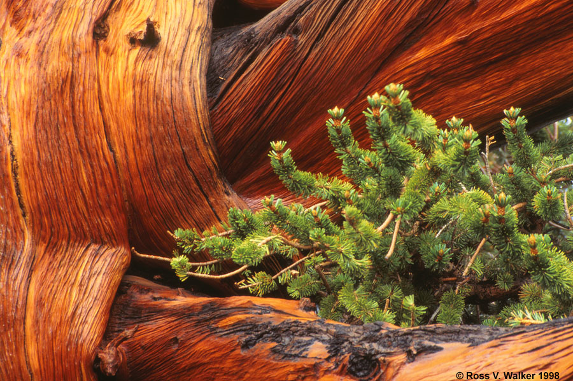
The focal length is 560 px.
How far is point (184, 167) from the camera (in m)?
0.98
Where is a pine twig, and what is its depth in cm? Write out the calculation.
Pixel: (169, 259)
Endpoints: (131, 252), (223, 261)
Apparent span = √((223 − 131)² + (261 − 252)²) = 92 px
Real span ≈ 14.5 cm
Depth = focal length × real span / apparent span = 560 × 14.5 / 92 = 88.3 cm
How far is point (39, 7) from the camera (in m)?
1.00
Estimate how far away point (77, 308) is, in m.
0.84
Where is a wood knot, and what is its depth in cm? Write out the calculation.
Pixel: (114, 353)
Endpoints: (102, 373), (137, 325)
Apparent span = √((137 − 102)² + (373 − 325)²) = 59 px
Real span ≈ 8.7 cm
Depth = focal length × real span / apparent span = 560 × 8.7 / 59 = 82.6 cm
